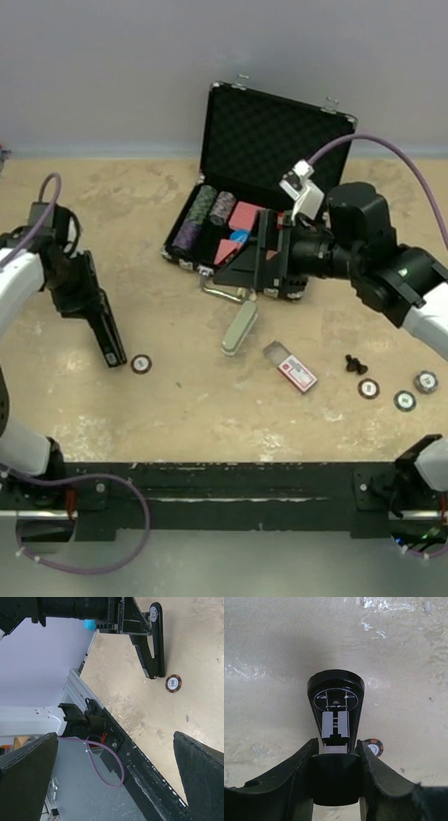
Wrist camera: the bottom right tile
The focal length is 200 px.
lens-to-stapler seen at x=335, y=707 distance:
13 cm.
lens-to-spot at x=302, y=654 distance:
18 cm.
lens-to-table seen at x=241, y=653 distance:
17 cm.
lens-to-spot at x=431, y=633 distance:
19 cm.
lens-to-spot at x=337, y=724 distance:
13 cm.
